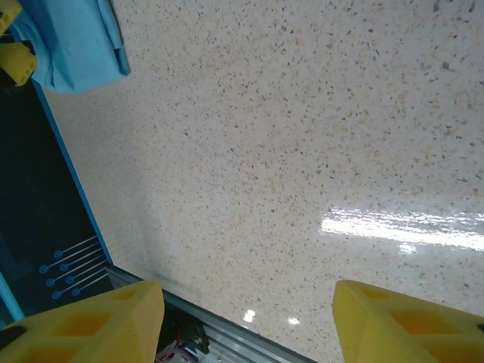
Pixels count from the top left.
Distance from the claw tips to the metal rail at pixel (227, 333) is estimated at 16 inches.
The depth of the blue t-shirt at pixel (76, 38) is 15 inches.
I need to move sideways to line up with the blue t-shirt at pixel (76, 38), and the move is 9 inches to the left.
